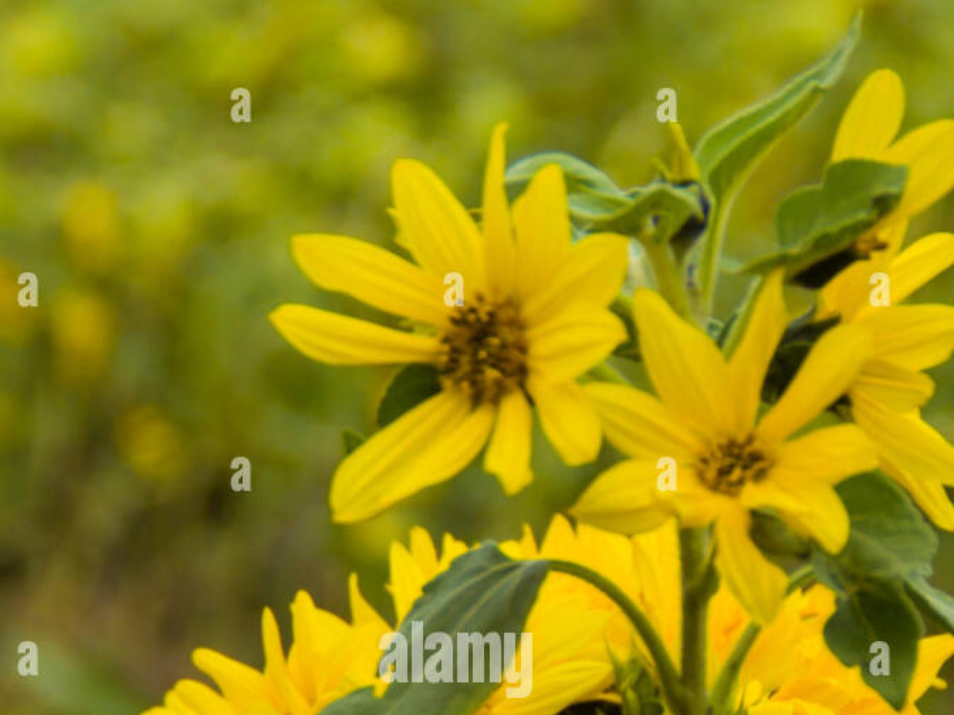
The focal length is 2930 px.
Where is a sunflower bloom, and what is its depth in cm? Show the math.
Position in the image: (469, 331)
Opposite edges: (362, 519), (555, 165)
Size in pixels = sqrt((555 - 362)^2 + (519 - 165)^2) = 403 px
Actual size ≈ 10.0 cm
Depth = focal length * actual size / size in pixels = 2930 * 10.0 / 403 = 72.7 cm
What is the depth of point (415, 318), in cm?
73.4
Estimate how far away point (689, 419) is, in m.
0.71
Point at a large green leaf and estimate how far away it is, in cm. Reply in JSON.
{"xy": [905, 578], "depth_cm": 70.9}
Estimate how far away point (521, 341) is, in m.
0.72
